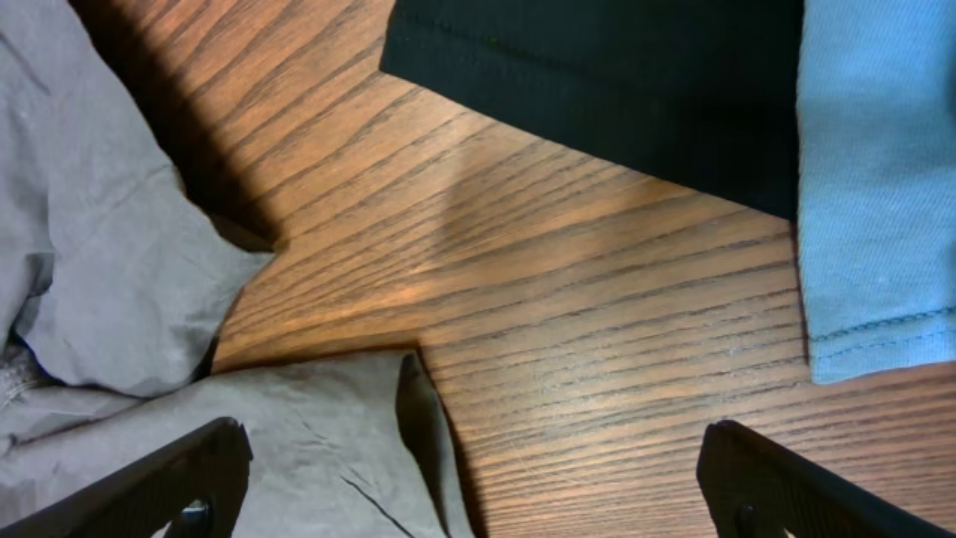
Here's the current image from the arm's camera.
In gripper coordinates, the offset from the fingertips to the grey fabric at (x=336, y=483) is 0.060 meters to the left, 0.102 meters down and 0.080 meters forward.
